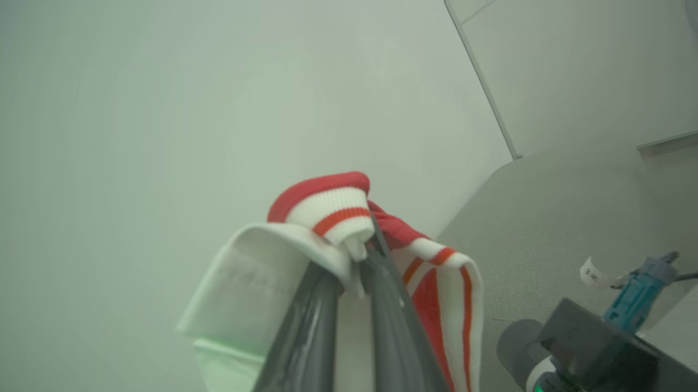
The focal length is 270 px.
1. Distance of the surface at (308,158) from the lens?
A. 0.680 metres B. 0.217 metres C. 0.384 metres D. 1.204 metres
A
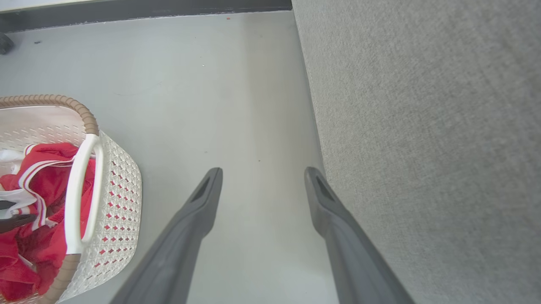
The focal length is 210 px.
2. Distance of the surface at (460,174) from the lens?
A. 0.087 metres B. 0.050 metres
A
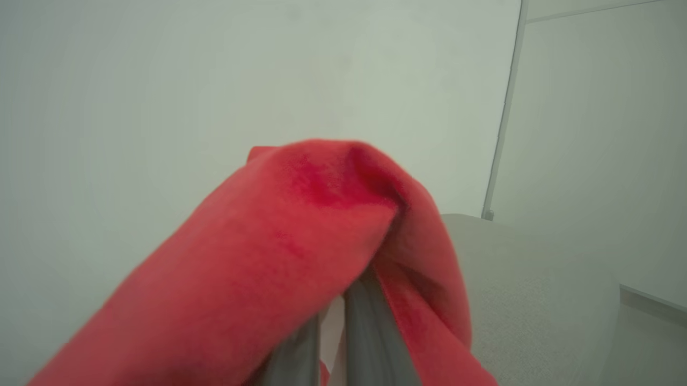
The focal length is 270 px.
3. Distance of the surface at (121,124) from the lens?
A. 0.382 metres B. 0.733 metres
A
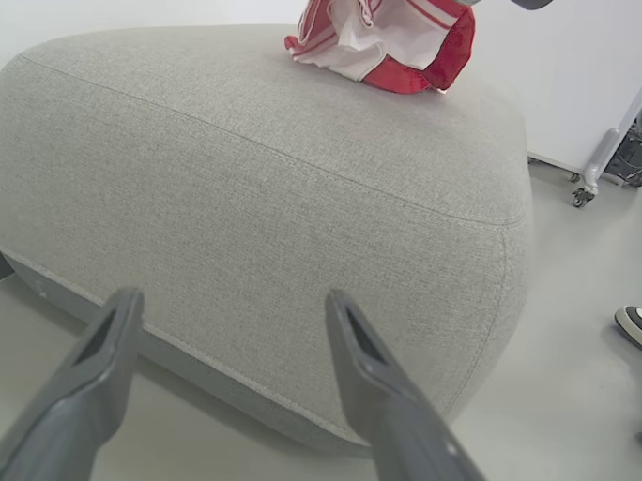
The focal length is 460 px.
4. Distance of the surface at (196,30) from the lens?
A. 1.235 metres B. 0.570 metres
B
